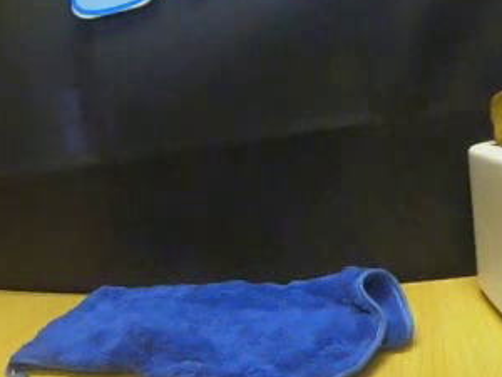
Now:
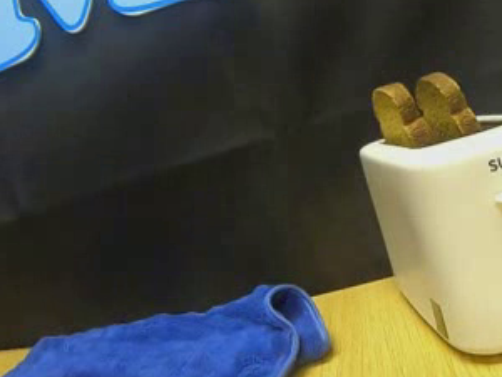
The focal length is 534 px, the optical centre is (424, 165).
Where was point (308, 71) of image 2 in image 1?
[427, 64]
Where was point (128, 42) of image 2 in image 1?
[251, 6]
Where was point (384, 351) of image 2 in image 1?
[465, 346]
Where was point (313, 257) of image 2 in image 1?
[402, 245]
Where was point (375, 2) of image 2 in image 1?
[497, 7]
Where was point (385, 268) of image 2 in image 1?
[470, 267]
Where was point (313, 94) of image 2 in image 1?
[427, 87]
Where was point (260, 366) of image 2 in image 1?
[342, 346]
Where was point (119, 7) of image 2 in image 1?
out of view
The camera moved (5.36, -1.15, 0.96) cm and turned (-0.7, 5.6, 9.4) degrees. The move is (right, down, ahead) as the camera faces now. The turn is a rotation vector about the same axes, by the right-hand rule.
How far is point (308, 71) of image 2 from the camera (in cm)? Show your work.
Same point in image 1: (427, 64)
Lens distortion: too large to triangulate
Estimated depth ≈ 57.3 cm
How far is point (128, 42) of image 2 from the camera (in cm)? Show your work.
Same point in image 1: (251, 6)
Lens distortion: too large to triangulate
Estimated depth ≈ 51.3 cm
